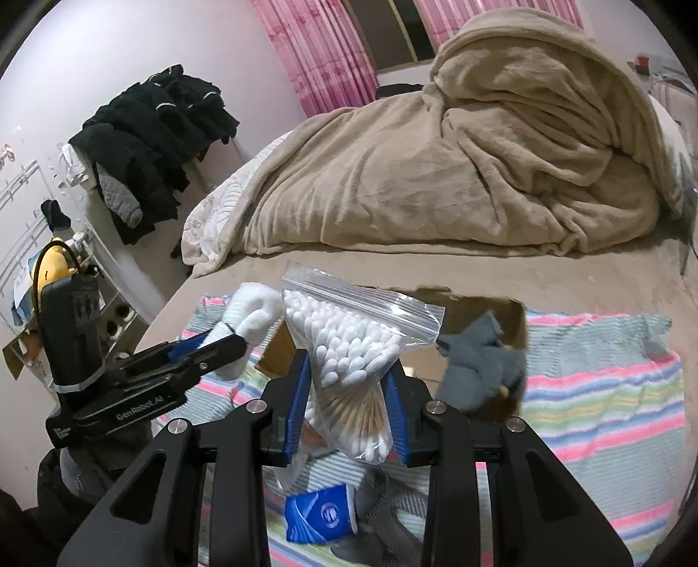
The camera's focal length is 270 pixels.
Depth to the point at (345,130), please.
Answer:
Maybe 22.6 inches.
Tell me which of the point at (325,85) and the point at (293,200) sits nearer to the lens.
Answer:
The point at (293,200), it seems.
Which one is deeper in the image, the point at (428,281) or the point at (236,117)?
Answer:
The point at (236,117) lies farther out.
